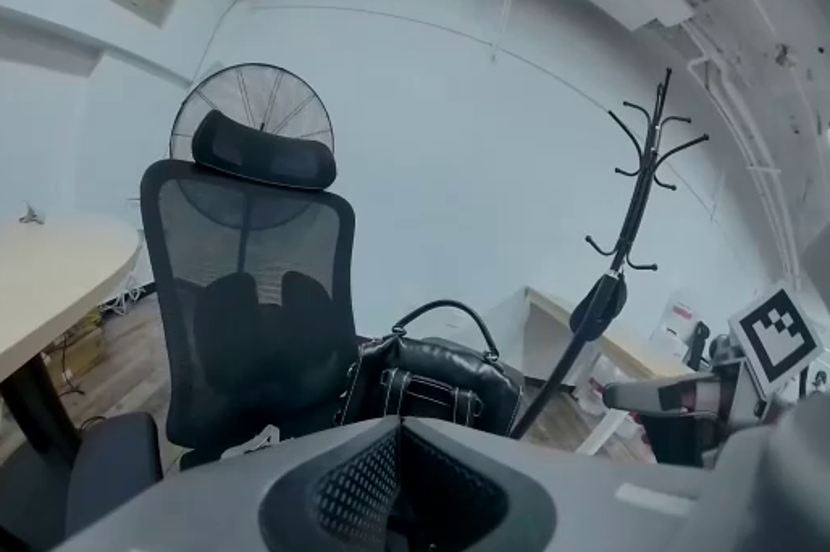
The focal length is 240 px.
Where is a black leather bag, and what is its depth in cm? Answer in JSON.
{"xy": [402, 375], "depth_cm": 21.5}
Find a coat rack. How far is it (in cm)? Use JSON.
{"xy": [590, 322], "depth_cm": 69.8}
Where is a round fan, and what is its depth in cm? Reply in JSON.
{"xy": [262, 97], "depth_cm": 75.0}
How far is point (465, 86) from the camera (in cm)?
105.1
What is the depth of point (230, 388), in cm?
40.3
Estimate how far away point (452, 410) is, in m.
0.199
